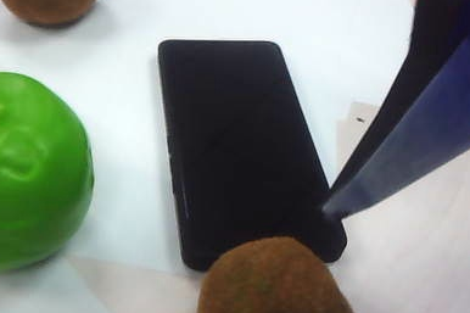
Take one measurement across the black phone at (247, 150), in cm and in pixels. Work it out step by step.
True span ≈ 8.0 cm
Edge pixels: (169, 160), (313, 143)
Span in pixels = √((313 - 169)² + (160 - 143)²) = 145 px
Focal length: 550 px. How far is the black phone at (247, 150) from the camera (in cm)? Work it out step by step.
Distance from the camera = focal length × true span / span in pixels = 550 × 8.0 / 145 = 30.3 cm
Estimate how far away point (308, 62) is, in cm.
36.9
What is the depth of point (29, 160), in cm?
20.1
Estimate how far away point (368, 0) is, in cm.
43.0
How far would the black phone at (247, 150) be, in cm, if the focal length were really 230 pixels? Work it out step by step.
Distance from the camera = focal length × true span / span in pixels = 230 × 8.0 / 145 = 12.7 cm
